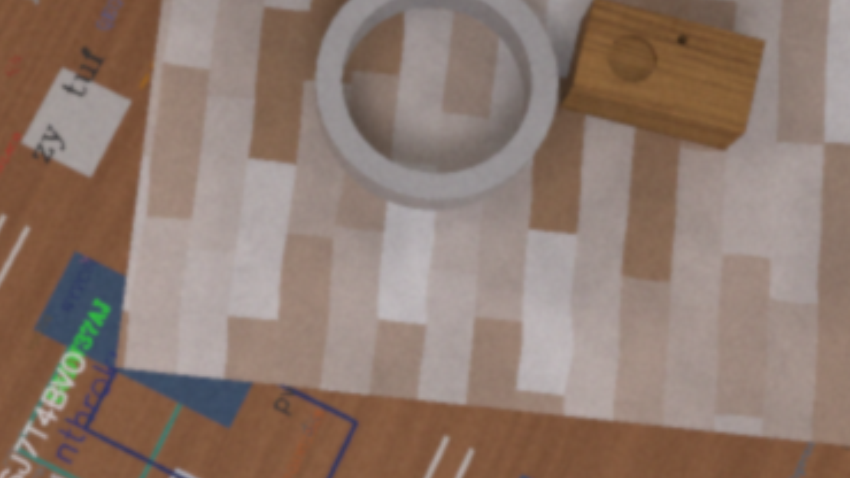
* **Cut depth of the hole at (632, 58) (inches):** 0.2 inches
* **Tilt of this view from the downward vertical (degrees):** 11°
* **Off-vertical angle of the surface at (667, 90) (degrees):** 90°
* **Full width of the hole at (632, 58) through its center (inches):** 0.8 inches
